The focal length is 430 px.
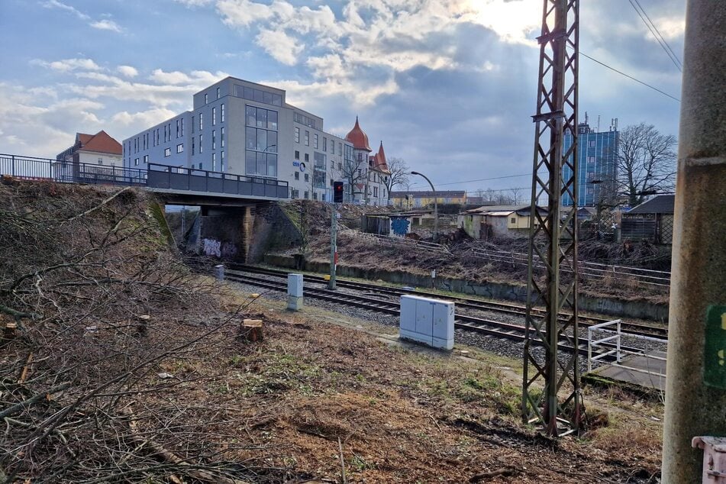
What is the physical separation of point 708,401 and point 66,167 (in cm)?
2789

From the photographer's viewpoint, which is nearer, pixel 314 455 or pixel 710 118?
pixel 710 118

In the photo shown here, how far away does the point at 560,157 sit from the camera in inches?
287

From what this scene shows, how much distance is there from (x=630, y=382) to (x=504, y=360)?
3.17 meters

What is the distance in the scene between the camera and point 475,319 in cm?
1608

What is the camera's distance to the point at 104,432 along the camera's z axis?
4043 millimetres

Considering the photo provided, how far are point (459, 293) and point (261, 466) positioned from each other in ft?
65.8

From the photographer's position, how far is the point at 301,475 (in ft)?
16.0

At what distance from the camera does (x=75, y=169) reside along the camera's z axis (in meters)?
23.6

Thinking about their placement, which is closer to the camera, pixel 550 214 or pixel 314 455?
pixel 314 455

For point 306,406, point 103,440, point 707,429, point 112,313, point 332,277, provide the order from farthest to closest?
point 332,277, point 112,313, point 306,406, point 103,440, point 707,429

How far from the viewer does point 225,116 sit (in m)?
54.3

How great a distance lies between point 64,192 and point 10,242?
40.0 feet

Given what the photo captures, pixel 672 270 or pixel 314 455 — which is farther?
pixel 314 455

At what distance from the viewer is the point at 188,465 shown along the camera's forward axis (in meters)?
4.11

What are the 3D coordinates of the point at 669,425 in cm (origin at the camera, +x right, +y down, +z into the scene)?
(140, 84, 198)

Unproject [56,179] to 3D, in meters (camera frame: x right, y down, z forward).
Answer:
(-15.70, -3.18, 22.19)

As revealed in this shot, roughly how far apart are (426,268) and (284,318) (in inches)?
531

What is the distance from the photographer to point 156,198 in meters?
26.7

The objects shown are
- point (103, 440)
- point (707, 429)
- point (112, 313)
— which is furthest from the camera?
point (112, 313)

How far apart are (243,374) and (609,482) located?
6127 millimetres

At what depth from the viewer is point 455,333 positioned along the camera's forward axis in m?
14.7

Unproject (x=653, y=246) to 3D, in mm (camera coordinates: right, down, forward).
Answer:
(16753, 242, 25047)
